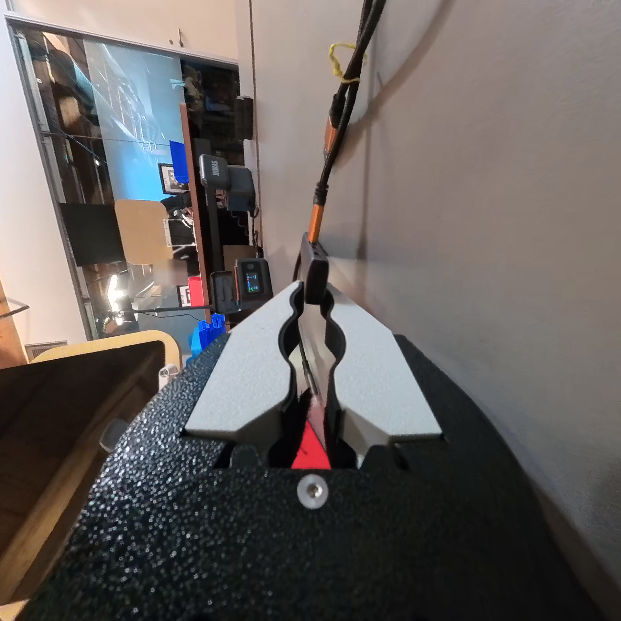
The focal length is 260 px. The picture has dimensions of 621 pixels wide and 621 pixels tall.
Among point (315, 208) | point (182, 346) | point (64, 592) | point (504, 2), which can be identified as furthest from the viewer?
point (182, 346)

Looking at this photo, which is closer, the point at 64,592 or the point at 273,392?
the point at 64,592

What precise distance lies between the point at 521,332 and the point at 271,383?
0.07 meters

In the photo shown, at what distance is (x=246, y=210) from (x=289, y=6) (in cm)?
29.8

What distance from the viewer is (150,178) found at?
3217mm

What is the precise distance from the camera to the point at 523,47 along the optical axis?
0.230ft

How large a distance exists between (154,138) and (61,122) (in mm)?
888

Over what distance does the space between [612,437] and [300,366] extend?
258 mm

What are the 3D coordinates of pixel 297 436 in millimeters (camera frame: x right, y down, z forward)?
(-13, 122, 252)

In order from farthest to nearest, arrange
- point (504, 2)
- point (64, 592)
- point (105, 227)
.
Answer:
point (105, 227)
point (504, 2)
point (64, 592)

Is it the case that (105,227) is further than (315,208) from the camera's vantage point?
Yes

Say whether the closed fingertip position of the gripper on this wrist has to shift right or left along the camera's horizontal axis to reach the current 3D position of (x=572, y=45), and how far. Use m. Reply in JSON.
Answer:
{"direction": "right", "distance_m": 0.061}

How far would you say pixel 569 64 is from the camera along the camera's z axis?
6.2 cm

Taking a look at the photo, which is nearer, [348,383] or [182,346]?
[348,383]

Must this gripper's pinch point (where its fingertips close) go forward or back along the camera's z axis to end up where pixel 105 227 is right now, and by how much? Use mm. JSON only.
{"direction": "forward", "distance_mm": 1181}

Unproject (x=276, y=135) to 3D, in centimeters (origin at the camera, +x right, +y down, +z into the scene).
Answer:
(-4.1, -20.9, 31.1)

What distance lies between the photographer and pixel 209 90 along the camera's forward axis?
10.613 feet

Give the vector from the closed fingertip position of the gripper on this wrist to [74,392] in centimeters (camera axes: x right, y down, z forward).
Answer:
(-35.3, 13.7, 23.7)

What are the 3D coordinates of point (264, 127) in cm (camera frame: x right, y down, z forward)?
(-6.3, -25.3, 36.0)

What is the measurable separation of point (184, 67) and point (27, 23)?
1.36m

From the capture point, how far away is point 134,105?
2997mm

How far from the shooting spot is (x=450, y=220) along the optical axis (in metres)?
0.10

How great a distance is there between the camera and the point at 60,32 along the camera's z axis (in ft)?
8.60

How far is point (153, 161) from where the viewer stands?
3181 millimetres

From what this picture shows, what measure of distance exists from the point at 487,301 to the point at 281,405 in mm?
74

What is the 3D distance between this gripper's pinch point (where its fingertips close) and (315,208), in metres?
0.04

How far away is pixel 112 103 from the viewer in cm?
293.4
